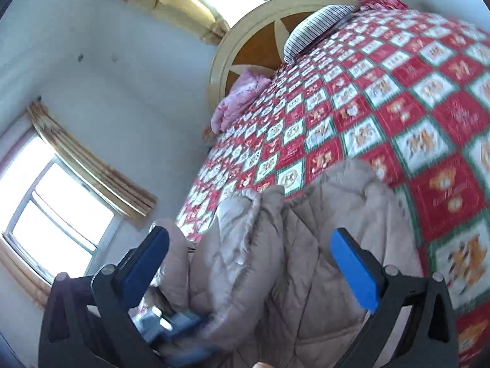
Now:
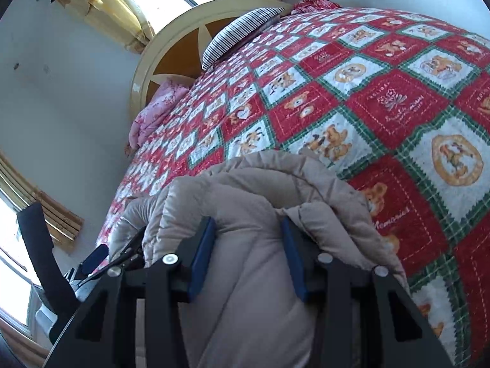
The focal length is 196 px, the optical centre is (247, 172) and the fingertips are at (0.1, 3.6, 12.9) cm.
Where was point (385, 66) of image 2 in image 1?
[455, 85]
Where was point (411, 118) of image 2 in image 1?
[471, 128]
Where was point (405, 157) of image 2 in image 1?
[466, 153]
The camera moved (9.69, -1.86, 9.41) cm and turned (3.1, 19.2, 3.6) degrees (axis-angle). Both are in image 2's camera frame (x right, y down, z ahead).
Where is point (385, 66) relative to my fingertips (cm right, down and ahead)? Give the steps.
In image 1: (455, 85)
Lens distortion: too large to triangulate
Depth by eye ≈ 18.1 cm
Right of the camera ≈ 18.1 cm
Down from the camera ≈ -13.9 cm
Offset = (right, down, depth) − fingertips = (18.1, -13.9, 18.1) − (0.1, 3.6, 12.9) = (18.0, -17.5, 5.2) cm
Between the fingers? no
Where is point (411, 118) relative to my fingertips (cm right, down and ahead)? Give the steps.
In image 1: (471, 128)
Lens distortion: too large to triangulate
Depth by eye ≈ 12.7 cm
Right of the camera ≈ 15.1 cm
Down from the camera ≈ -5.0 cm
Offset = (right, down, depth) − fingertips = (15.1, -5.0, 12.7) − (0.1, 3.6, 12.9) = (15.0, -8.6, -0.2) cm
Between the fingers? no
